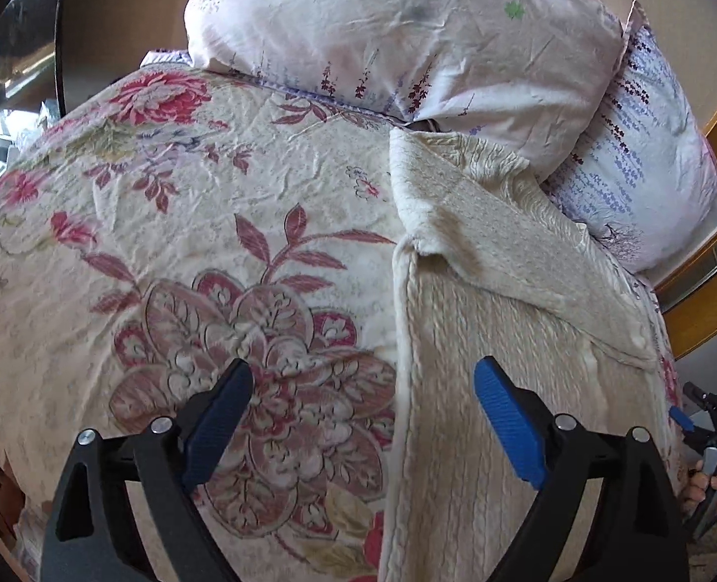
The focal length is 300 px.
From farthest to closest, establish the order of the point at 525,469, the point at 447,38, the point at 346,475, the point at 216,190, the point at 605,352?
the point at 605,352 → the point at 447,38 → the point at 216,190 → the point at 346,475 → the point at 525,469

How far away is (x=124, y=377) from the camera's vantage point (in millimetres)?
104

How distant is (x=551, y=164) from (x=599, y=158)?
0.107 m

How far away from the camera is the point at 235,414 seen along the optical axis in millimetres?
91

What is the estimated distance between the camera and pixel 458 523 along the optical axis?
0.391 feet

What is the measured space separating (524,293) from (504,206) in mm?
109

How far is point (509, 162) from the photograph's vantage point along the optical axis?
1.005 ft

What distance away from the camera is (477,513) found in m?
0.125

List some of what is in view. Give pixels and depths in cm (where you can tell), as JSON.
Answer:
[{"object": "cream cable-knit sweater", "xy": [504, 355]}, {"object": "floral bedspread", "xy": [170, 207], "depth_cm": 16.2}]

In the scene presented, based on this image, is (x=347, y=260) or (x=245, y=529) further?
(x=347, y=260)

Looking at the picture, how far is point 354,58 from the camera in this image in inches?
9.29

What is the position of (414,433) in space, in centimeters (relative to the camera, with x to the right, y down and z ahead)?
(2.7, 6.9, 13.3)

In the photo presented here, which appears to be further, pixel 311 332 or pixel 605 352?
pixel 605 352

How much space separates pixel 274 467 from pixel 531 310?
0.727 feet

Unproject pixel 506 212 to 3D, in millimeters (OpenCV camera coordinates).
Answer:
(148, -78, 268)

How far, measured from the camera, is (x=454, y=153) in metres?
0.301

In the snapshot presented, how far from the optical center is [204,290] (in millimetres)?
143

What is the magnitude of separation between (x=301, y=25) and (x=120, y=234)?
0.250m
